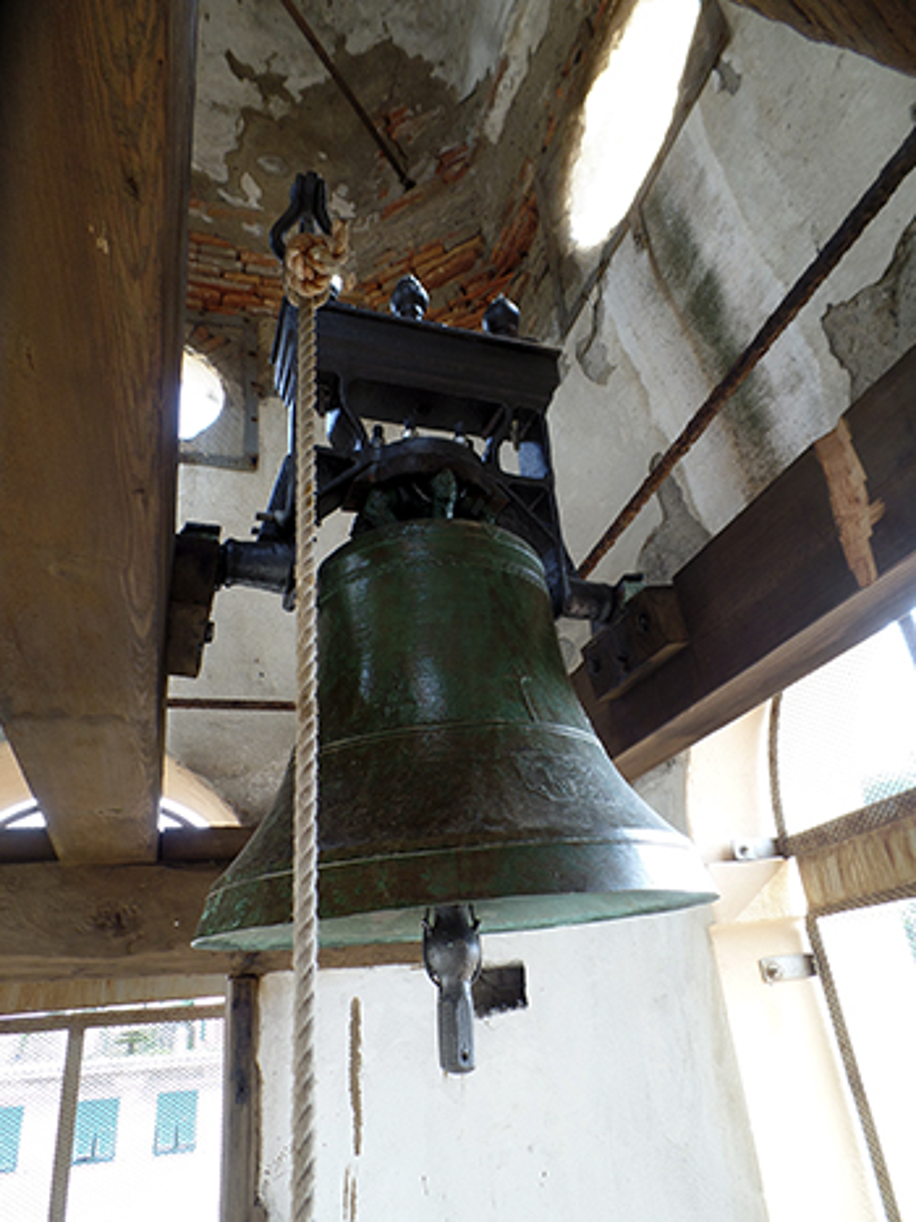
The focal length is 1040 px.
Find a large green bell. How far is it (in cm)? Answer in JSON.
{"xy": [451, 762], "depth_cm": 149.7}
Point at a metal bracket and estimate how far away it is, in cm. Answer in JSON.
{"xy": [192, 597], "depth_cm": 182.8}
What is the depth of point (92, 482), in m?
1.456
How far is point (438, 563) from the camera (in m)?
1.788
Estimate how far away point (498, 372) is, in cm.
232.5
